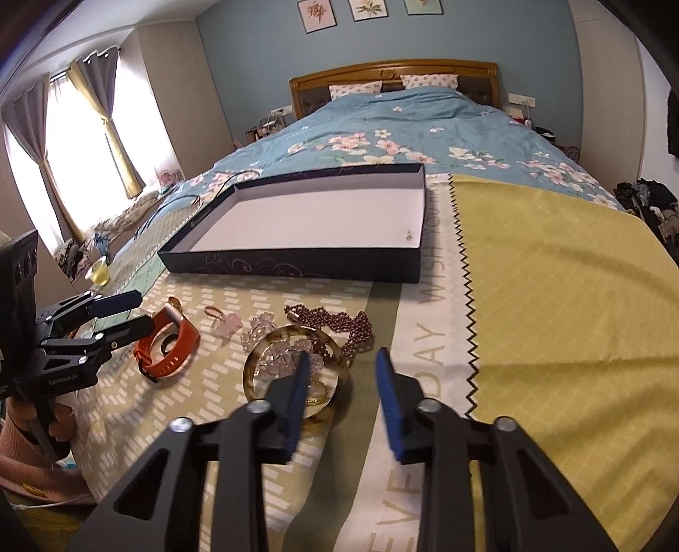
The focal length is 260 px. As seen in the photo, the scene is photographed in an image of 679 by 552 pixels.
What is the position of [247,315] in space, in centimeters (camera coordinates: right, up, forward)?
(-7.5, -1.7, 19.9)

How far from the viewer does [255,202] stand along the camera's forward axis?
0.37 meters

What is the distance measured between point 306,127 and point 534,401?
1.64 meters

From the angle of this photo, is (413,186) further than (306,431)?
Yes

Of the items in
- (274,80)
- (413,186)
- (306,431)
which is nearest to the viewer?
(306,431)

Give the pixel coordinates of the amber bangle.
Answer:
(341, 367)

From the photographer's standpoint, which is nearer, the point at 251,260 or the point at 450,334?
the point at 450,334

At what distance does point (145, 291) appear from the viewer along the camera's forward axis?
266mm

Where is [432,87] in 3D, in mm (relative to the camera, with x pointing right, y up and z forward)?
(651, 1475, 1339)

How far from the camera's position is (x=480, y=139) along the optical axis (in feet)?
2.50

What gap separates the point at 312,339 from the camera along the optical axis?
153mm

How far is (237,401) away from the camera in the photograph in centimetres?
14.6

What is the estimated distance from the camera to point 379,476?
0.10 m

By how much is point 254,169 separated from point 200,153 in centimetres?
182.2

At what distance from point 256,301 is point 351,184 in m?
0.21

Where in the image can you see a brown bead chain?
[340,325]

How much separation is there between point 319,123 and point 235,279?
1518 mm

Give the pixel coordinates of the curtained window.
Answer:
(72, 140)

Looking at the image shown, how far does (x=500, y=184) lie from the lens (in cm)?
26.2

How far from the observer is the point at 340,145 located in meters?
0.67
